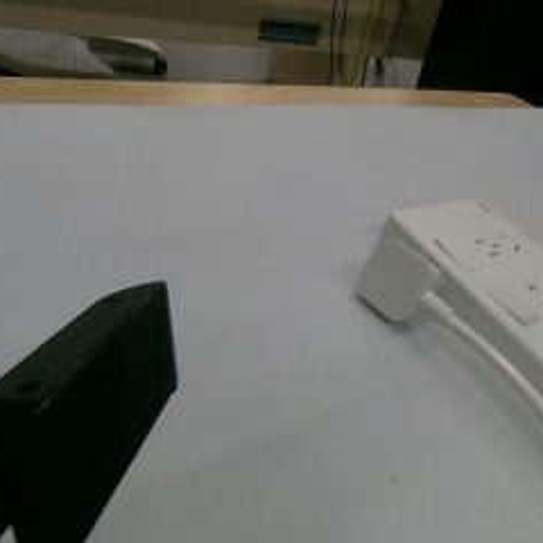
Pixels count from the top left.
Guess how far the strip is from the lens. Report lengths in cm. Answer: 26.5 centimetres.
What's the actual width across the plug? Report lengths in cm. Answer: 3.5 centimetres.
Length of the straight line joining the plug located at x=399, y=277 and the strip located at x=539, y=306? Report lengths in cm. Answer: 8.0 centimetres.
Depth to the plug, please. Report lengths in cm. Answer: 25.3 centimetres.
